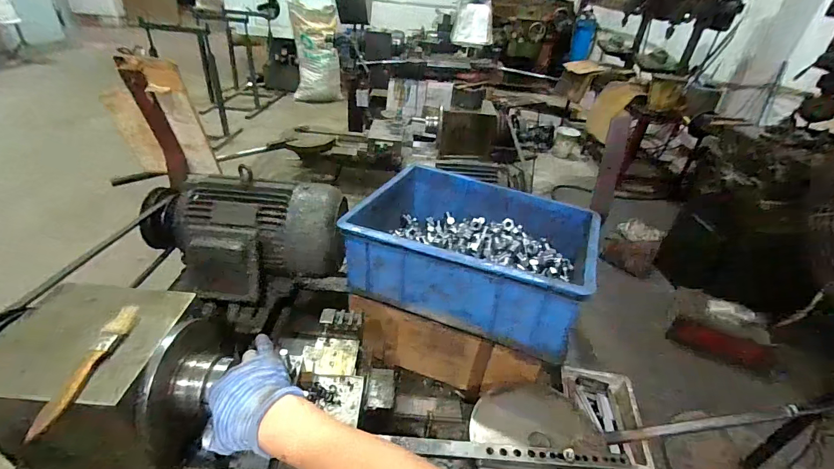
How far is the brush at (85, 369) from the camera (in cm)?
39.0
